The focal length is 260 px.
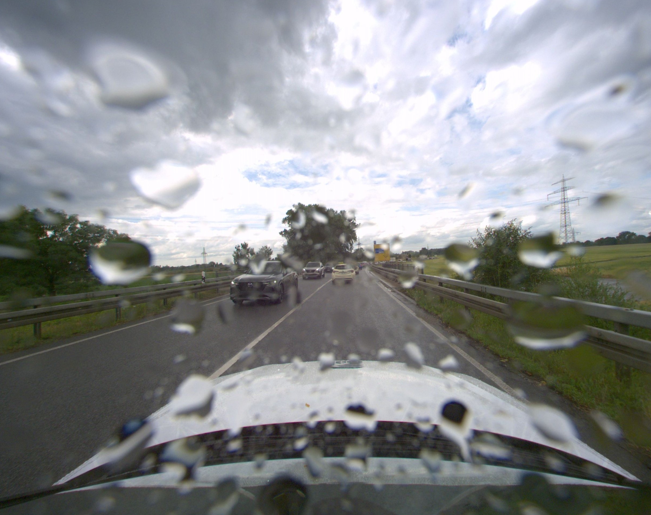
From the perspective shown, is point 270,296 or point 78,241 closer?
point 270,296

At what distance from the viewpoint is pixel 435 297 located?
29.1 ft

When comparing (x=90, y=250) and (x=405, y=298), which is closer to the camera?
(x=405, y=298)

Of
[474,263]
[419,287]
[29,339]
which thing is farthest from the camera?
[419,287]

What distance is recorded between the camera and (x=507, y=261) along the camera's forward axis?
7.98 meters

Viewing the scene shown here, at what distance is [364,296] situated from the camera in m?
11.4

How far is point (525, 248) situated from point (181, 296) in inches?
562

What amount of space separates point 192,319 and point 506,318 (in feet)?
25.4

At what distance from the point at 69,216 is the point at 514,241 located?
122 feet

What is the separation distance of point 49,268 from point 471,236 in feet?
109

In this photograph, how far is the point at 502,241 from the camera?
335 inches

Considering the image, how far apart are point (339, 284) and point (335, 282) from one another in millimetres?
1427

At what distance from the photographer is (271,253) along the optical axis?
7816cm

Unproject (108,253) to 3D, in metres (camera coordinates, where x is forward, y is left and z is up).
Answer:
(27.48, 21.80, 0.37)

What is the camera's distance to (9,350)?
534 centimetres

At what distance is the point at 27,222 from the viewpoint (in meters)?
23.3

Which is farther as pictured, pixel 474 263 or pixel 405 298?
pixel 405 298

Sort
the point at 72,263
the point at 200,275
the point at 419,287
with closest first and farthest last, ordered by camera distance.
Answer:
the point at 419,287 < the point at 200,275 < the point at 72,263

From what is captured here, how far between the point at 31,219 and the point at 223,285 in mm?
22567

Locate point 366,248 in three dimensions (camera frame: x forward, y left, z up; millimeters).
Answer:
(68917, -11200, 2295)

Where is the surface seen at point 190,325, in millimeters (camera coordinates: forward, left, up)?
(6846, 3442, -1740)

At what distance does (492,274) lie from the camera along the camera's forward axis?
9085 mm

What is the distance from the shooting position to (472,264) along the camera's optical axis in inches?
327
